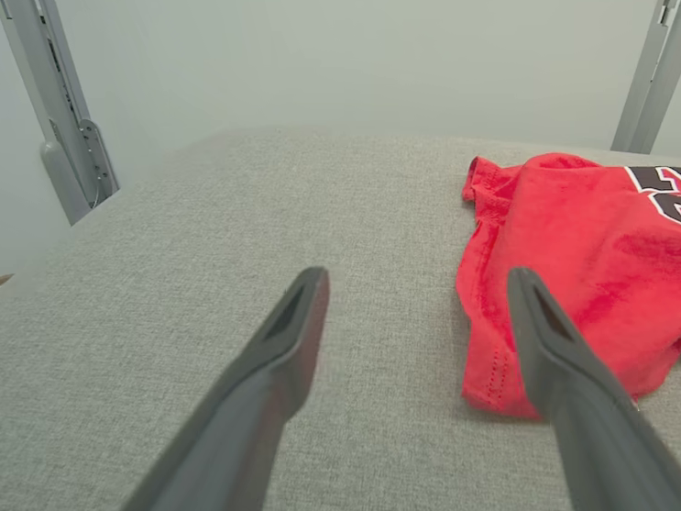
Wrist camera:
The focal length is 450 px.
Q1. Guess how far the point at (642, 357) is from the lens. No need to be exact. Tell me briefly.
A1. The point at (642, 357) sits about 19 centimeters away.

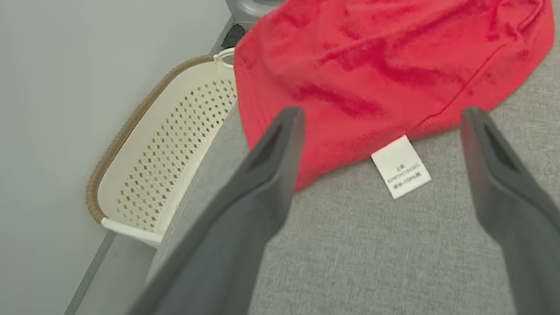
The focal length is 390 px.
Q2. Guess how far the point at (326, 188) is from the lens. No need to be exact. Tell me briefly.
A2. The point at (326, 188) sits about 25 centimeters away.

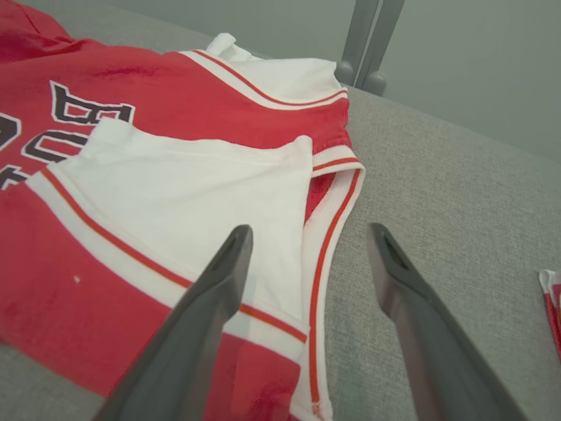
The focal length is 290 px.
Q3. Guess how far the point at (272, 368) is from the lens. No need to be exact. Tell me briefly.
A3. The point at (272, 368) sits about 12 centimeters away.

